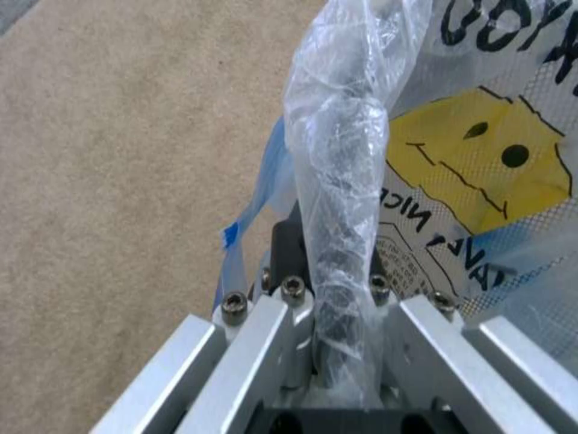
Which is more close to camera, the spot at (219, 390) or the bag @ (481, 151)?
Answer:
Pretty sure it's the spot at (219, 390).
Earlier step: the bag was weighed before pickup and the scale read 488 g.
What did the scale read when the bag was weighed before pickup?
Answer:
488 g
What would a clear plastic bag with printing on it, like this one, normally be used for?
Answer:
It is normally used to hold and protect goods while showing what's inside.
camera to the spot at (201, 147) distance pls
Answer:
502 millimetres or so.
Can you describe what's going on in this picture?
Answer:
A metal gripper is close to a twisted piece of clear plastic that rises up between its jaws. To the right is clear plastic packaging printed with a yellow cartoon face and black lettering. A plain tan surface fills the left side.
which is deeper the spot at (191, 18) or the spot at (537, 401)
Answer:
The spot at (191, 18) is further away.
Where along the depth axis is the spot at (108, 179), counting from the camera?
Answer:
About 459 millimetres.
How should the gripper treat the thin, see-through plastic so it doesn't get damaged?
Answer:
Grip gently and avoid tearing it.
